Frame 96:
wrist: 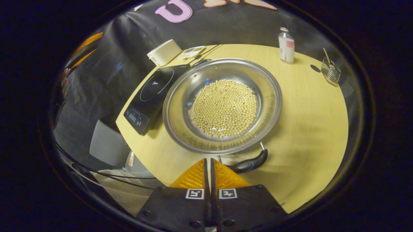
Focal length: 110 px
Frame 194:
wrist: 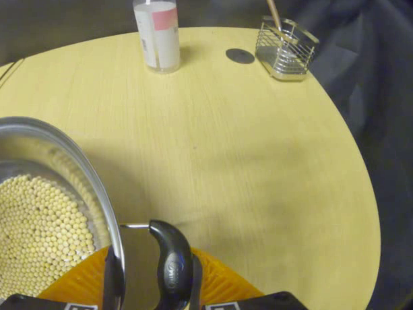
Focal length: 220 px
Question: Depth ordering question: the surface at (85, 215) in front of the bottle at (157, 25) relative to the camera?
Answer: yep

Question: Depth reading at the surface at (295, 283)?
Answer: ~19.6 cm

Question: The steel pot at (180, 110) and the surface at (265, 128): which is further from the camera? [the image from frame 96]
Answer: the steel pot at (180, 110)

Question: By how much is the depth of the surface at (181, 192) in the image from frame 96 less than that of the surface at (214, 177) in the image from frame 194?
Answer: 19.1 cm

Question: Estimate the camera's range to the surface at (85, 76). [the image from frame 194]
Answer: ~32.4 cm

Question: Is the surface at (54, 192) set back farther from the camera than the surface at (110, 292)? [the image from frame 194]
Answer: yep

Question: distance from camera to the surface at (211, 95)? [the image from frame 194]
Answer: ~31.9 cm

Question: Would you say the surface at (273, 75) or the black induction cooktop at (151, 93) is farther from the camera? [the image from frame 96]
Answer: the black induction cooktop at (151, 93)

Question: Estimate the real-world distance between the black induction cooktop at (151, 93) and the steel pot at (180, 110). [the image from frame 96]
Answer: ~18.5 cm

